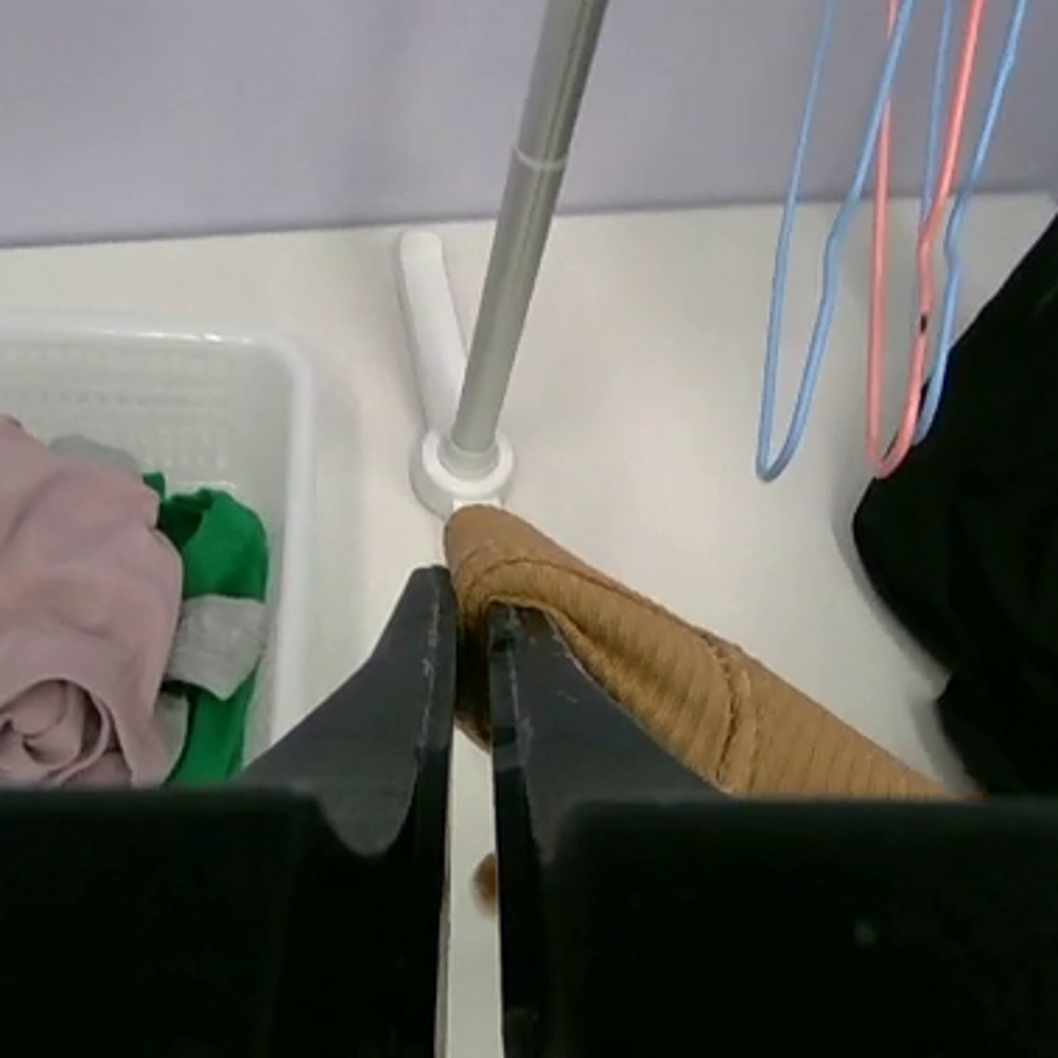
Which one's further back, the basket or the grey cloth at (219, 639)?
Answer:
The basket is more distant.
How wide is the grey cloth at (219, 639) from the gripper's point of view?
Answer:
Around 0.038 metres across.
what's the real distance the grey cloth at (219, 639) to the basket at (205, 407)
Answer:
Just about 0.155 metres.
